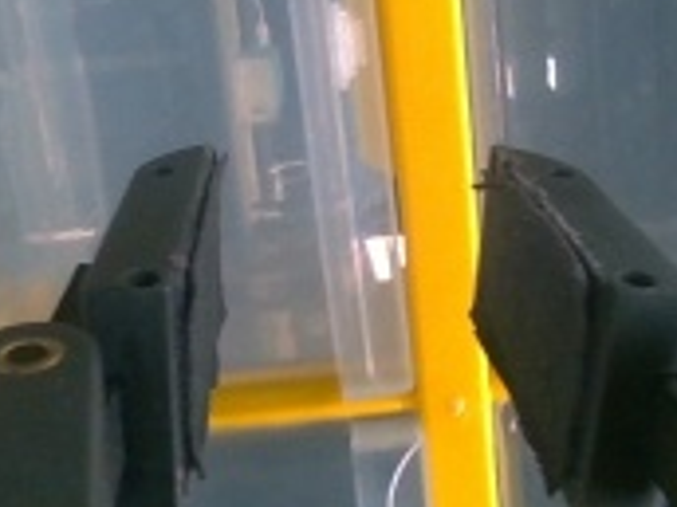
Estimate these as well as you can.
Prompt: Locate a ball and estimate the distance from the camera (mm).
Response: Ball not found

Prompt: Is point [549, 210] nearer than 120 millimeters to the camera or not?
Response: Yes

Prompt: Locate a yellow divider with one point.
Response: [411, 119]

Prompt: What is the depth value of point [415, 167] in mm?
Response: Around 137 millimeters

